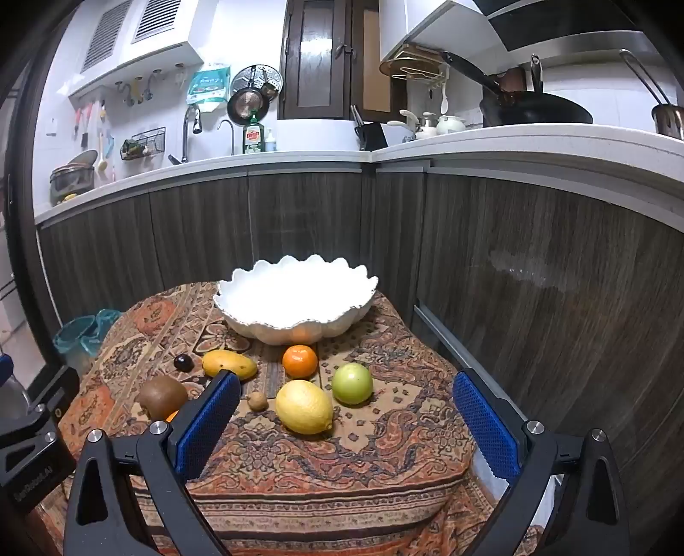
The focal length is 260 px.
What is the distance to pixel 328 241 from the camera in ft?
3.08

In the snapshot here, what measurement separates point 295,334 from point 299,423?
5.26 inches

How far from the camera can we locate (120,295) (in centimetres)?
83.1

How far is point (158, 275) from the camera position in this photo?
33.31 inches

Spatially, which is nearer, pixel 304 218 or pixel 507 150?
pixel 507 150

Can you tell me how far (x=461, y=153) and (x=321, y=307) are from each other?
1.241 ft

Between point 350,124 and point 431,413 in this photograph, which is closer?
point 431,413

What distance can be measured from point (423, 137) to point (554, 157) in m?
1.17

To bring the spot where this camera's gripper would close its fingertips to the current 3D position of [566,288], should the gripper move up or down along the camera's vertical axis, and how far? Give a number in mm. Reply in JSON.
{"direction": "up", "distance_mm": 43}

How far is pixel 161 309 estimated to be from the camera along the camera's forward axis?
0.47 m

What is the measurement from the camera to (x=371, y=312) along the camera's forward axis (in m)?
0.48

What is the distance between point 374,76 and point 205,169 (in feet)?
3.98

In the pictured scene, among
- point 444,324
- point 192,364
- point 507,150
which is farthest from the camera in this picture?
point 444,324

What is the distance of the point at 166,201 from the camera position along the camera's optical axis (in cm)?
74.4

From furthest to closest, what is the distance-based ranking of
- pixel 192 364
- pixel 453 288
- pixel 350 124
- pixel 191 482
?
pixel 350 124 > pixel 453 288 > pixel 192 364 > pixel 191 482

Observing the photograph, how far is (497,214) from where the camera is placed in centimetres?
33.8

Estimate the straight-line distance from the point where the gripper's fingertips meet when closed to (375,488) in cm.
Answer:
15.0

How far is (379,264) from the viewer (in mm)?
902

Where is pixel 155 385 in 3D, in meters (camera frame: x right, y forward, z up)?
(-0.213, 0.226, -0.102)

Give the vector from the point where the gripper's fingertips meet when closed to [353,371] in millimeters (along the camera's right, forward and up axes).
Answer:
(7, 154, -49)

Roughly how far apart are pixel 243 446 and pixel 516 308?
1.266 feet

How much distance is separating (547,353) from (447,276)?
10.78 inches

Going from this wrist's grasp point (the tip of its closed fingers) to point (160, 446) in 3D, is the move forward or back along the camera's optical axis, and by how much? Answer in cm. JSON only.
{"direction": "back", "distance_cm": 7.6}

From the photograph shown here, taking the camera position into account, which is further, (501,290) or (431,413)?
(501,290)

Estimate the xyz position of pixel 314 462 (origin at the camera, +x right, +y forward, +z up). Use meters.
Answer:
(-0.030, 0.215, -0.160)

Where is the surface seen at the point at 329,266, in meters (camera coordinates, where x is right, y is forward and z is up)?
(-0.035, 0.555, 0.058)

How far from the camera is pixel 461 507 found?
16.5cm
